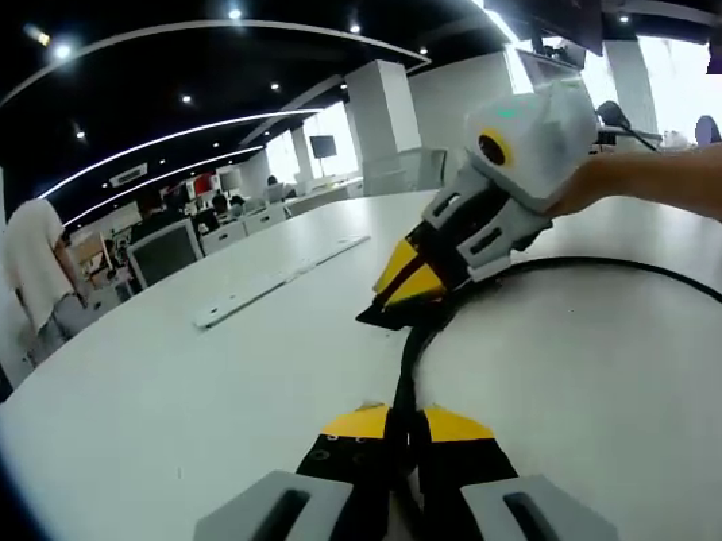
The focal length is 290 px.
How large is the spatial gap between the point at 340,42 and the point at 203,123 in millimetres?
2836

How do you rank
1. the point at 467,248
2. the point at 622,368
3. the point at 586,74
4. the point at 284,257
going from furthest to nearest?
1. the point at 586,74
2. the point at 284,257
3. the point at 467,248
4. the point at 622,368

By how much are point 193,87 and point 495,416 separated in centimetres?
434.8

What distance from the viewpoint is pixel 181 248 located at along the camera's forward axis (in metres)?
1.372

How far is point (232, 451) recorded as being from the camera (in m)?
0.121

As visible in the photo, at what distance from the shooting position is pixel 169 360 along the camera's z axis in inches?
9.27

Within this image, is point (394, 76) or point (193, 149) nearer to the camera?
point (394, 76)

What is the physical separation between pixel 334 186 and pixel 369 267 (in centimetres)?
275.5

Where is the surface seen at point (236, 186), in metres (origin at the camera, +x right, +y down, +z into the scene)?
(-2.126, -1.382, 4.348)

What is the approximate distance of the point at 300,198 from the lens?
9.086 feet

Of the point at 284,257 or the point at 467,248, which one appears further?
the point at 284,257

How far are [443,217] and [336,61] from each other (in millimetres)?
4368

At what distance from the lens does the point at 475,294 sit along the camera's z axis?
8.23 inches

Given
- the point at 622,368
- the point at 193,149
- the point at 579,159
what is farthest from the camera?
the point at 193,149

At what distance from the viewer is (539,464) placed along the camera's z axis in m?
0.074

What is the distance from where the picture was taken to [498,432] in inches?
3.81

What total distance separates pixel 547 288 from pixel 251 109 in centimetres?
553.8

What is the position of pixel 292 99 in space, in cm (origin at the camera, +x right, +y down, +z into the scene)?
(-135.9, -308.1, 442.6)

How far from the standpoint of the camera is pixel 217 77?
2789 mm

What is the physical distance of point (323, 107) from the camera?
5136 millimetres

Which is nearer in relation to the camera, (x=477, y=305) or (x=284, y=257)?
(x=477, y=305)

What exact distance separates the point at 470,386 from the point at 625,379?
0.083m

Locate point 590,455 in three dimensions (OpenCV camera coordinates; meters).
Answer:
(0.085, 0.073, 0.065)
